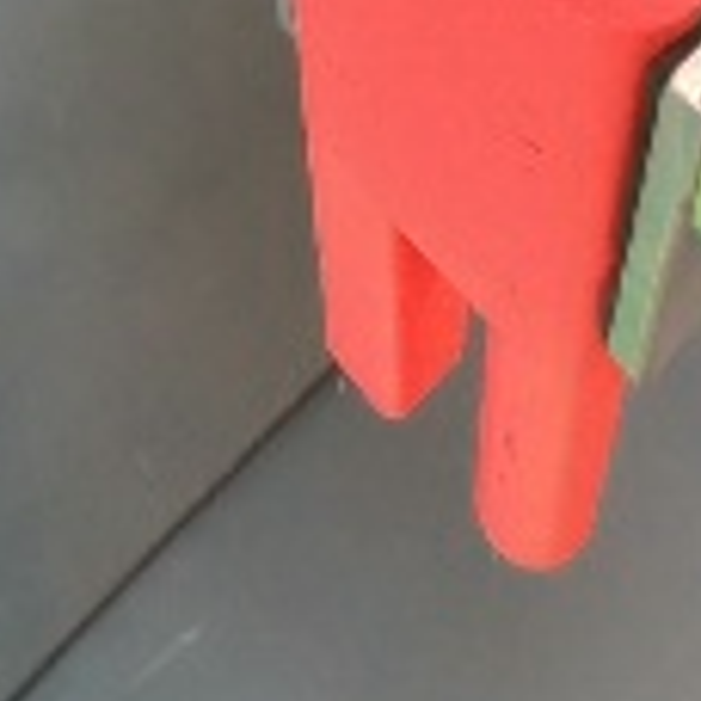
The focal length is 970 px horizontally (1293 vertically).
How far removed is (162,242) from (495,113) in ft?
0.821

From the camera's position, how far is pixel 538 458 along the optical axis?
16.6 centimetres

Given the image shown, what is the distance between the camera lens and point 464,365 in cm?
40.0

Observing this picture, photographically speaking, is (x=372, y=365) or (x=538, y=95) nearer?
(x=538, y=95)

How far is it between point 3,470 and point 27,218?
66 millimetres

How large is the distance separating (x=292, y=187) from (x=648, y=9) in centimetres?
28.1

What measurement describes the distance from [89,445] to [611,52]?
0.281 metres

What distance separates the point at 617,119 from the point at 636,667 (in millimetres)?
261

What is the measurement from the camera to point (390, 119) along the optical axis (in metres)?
0.150

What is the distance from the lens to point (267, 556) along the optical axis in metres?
0.373

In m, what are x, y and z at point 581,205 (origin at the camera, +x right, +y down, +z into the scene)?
(0.030, -0.014, 0.124)

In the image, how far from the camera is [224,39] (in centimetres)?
36.7

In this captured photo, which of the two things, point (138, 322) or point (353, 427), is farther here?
point (353, 427)

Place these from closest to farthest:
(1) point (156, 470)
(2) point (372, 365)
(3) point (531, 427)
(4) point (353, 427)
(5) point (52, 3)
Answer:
(3) point (531, 427), (2) point (372, 365), (5) point (52, 3), (1) point (156, 470), (4) point (353, 427)

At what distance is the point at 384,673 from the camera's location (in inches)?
13.78

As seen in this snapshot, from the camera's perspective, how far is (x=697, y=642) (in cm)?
34.4

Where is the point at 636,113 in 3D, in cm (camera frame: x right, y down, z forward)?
(3.5, -2.2, 11.5)

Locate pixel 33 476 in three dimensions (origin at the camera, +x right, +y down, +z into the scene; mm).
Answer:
(-111, 33, 348)

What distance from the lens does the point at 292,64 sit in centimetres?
37.9

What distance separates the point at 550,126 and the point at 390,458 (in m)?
0.271

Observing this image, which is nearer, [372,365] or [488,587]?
[372,365]

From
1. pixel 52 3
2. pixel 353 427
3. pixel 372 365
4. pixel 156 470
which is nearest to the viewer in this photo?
pixel 372 365

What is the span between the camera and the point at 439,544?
369 millimetres
